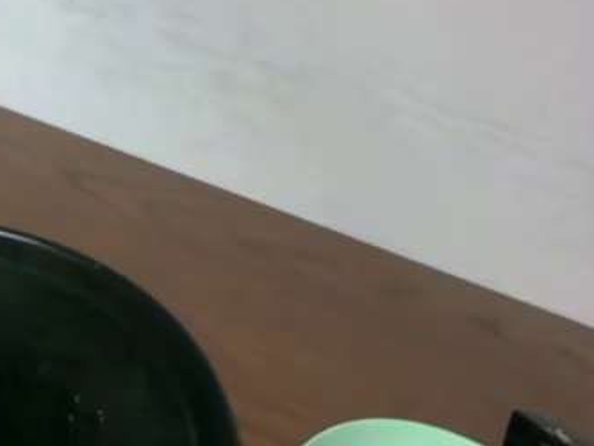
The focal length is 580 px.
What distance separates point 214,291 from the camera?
1.506 feet

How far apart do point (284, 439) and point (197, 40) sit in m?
0.404

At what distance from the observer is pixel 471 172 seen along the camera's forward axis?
577 mm

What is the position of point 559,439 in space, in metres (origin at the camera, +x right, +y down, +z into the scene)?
(0.038, 0.032, 0.090)

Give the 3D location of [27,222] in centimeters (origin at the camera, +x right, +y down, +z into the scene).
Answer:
(-22.6, -0.1, 45.9)

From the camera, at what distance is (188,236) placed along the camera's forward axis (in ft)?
1.722

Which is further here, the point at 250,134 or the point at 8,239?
the point at 250,134

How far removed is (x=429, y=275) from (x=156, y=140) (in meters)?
0.320

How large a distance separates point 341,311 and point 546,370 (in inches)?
6.97

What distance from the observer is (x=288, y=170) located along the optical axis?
0.612 m

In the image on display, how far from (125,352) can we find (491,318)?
35.2 centimetres

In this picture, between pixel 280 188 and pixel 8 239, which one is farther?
pixel 280 188

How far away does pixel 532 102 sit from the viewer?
54.7cm

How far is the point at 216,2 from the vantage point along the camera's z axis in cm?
56.4

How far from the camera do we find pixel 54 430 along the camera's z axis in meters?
0.284

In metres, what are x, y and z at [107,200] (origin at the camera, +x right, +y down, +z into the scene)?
(-0.181, -0.022, 0.536)

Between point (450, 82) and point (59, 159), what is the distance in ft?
1.274

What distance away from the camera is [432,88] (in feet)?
1.828

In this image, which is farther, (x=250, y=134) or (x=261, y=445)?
(x=250, y=134)

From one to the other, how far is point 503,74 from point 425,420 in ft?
1.019

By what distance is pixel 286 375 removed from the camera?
396 millimetres
